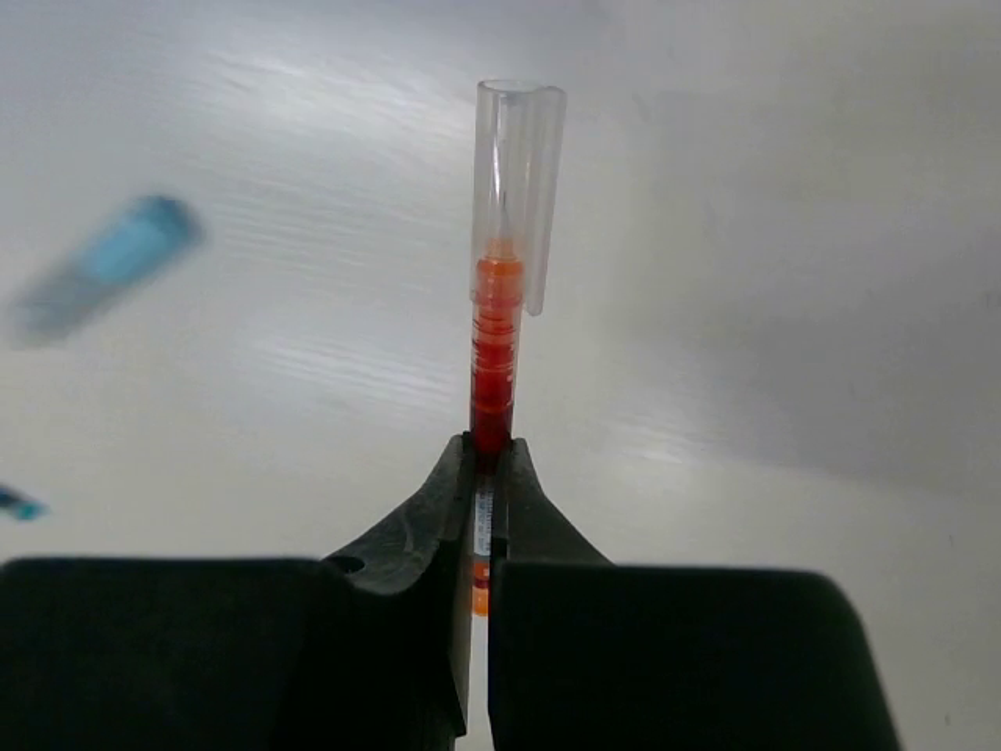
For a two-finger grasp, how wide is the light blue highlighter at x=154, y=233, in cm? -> 2.4 cm
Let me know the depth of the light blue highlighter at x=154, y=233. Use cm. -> 25.2 cm
